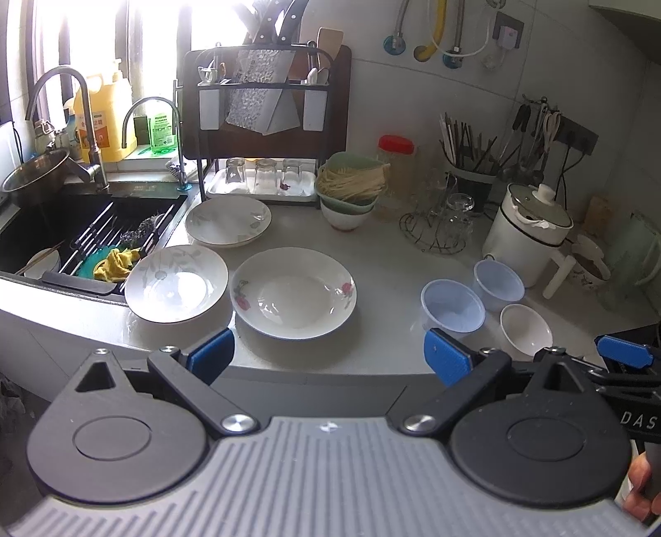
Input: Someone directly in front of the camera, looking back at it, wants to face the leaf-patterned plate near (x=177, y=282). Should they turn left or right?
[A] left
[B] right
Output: B
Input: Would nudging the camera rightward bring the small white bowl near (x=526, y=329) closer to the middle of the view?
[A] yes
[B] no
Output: A
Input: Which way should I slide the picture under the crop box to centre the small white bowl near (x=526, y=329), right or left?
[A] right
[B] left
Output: B
